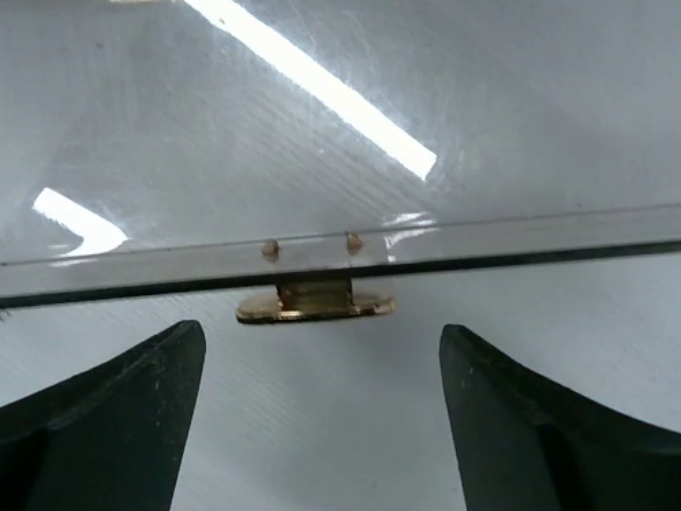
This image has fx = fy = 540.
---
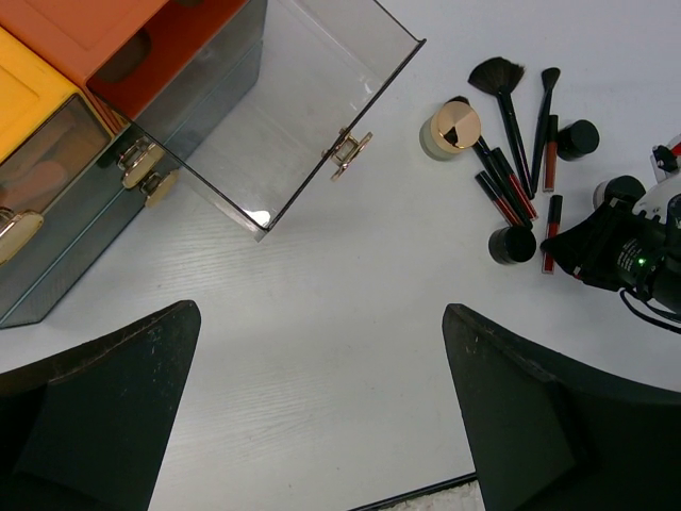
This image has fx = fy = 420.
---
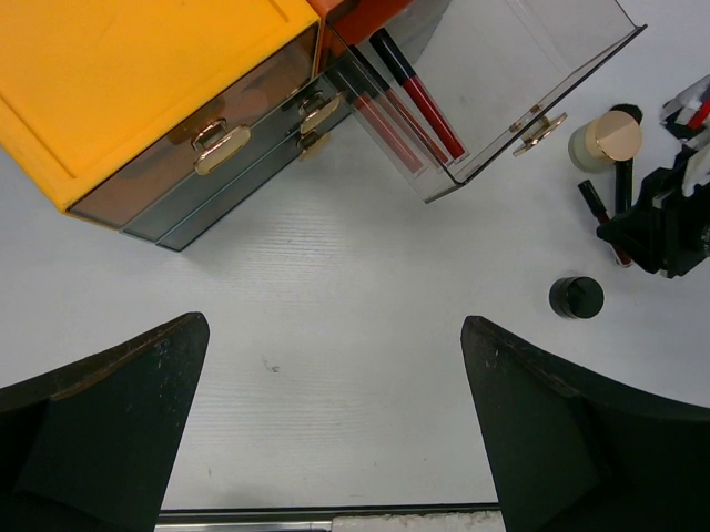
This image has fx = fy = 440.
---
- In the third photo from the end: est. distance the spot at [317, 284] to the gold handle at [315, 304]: 9 millimeters.
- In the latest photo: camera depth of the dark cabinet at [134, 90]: 208 millimeters.
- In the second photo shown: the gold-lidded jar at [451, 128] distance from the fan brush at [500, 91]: 126 millimeters.
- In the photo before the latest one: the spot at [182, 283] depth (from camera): 423 millimeters.
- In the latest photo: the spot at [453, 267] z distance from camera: 469 millimeters.
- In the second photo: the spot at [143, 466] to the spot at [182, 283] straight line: 334 millimeters.
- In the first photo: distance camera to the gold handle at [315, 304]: 248 millimeters.
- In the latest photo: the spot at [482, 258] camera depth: 474 millimeters.
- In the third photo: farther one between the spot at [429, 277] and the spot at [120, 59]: The spot at [429, 277].
